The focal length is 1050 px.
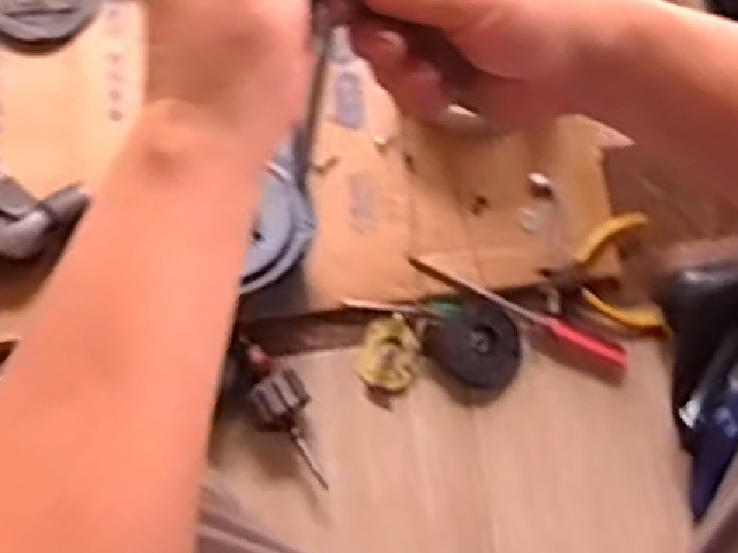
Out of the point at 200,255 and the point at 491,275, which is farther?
the point at 491,275

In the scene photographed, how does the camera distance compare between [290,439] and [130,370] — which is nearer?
[130,370]

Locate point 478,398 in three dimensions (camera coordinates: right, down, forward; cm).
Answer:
(9.1, 10.0, 88.6)

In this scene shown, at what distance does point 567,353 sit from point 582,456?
84 millimetres

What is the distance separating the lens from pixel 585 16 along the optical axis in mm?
404

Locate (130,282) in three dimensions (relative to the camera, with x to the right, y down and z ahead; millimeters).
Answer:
(-81, 2, 359)

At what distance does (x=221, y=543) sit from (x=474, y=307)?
0.47 metres

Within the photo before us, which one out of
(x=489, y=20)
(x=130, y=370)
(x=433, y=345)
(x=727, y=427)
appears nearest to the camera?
(x=130, y=370)

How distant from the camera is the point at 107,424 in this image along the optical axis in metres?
0.35

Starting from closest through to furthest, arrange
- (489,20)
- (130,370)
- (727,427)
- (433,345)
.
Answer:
(130,370)
(489,20)
(727,427)
(433,345)

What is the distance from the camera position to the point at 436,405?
0.89m

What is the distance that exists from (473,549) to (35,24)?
0.59 m

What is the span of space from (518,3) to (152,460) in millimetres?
216

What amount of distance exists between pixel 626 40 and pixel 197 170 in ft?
0.57

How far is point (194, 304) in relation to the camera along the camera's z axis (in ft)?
1.23

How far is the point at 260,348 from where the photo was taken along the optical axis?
2.868ft

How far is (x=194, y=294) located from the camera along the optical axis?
0.37 m

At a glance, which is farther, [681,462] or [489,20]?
[681,462]

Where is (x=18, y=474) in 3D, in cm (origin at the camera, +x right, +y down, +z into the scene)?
(-10.9, 6.1, 33.7)

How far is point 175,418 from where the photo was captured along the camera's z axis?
368 millimetres

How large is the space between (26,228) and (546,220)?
43.8cm

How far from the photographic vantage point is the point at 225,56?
0.37m

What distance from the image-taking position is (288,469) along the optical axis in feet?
2.86
